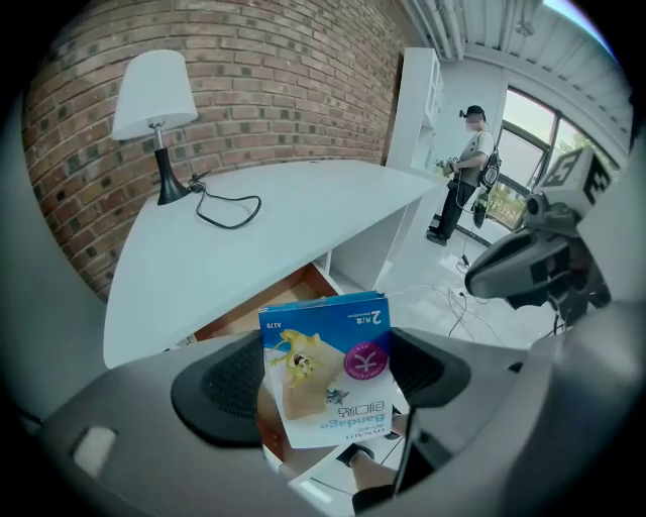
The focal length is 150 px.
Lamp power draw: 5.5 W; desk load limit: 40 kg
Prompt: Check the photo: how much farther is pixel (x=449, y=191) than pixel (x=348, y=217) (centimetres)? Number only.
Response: 106.8

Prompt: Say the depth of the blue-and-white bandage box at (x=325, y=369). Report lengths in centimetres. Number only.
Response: 8.1

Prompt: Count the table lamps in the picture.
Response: One lamp

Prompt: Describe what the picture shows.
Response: A gripper holds a bandage box above an open drawer of a white desk with a lamp on it, while a person in a cap stands near a window in the background.

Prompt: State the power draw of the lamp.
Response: 5.5 W

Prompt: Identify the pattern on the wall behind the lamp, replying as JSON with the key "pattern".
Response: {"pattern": "brick"}

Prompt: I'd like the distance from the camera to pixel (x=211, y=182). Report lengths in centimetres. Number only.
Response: 39.2

